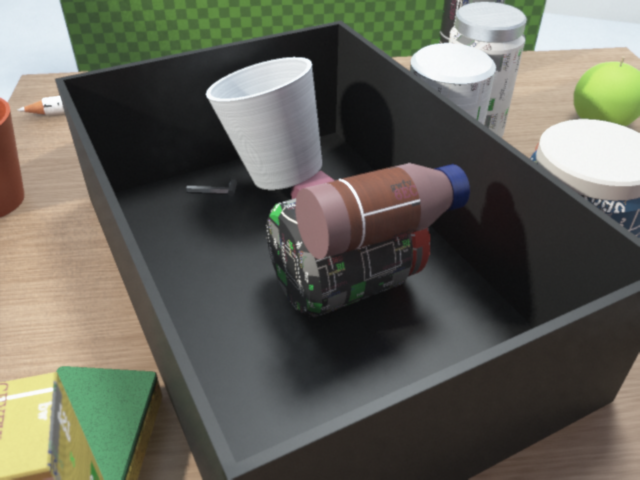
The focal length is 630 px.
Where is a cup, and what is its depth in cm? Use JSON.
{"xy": [272, 120], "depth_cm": 49.5}
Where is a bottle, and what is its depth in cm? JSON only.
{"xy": [376, 206], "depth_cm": 38.0}
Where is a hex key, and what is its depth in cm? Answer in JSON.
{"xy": [213, 189], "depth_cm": 57.7}
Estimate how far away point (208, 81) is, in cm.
55.9
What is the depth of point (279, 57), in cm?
57.8
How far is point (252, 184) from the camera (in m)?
0.592
